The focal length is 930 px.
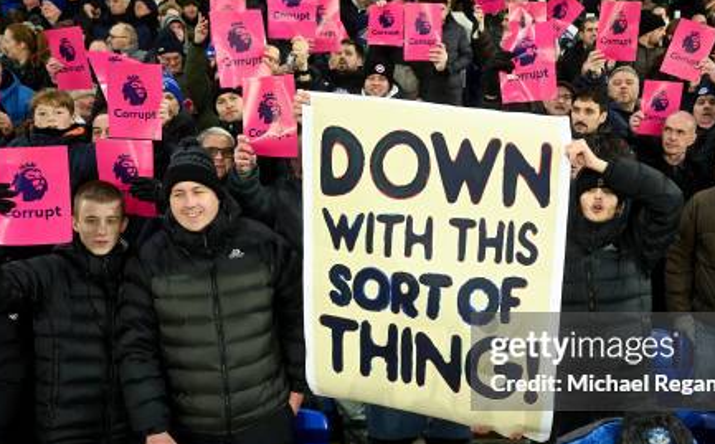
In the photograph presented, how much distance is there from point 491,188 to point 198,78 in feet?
13.8

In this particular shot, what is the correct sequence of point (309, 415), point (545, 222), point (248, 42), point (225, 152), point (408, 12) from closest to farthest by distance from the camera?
point (545, 222) → point (309, 415) → point (225, 152) → point (248, 42) → point (408, 12)

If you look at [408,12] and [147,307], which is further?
[408,12]

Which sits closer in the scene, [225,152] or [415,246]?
[415,246]

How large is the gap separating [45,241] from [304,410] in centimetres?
116

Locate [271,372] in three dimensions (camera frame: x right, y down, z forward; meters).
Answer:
(-0.30, 0.53, 3.27)

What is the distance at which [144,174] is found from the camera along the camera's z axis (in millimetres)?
4008

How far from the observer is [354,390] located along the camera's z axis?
2979 millimetres

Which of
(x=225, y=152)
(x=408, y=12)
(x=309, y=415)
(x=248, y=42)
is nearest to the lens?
(x=309, y=415)

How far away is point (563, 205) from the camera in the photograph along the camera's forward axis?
2.87m

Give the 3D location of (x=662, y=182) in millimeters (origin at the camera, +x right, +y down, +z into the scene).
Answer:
(1077, -140, 3276)

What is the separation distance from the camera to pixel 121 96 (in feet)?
14.5

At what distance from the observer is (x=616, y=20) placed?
22.3 ft

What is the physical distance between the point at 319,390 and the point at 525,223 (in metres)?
0.85

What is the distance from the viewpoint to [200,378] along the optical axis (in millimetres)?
3170

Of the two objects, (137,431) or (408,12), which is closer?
(137,431)

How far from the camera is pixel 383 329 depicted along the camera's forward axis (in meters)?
2.96

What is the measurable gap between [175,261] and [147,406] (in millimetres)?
493

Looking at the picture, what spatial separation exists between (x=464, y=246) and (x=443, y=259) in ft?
0.26

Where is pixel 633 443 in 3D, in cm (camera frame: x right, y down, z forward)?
(72, 58, 241)

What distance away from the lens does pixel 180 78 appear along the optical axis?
7090 millimetres

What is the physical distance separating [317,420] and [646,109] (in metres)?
2.95

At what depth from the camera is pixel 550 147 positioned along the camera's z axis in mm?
2866
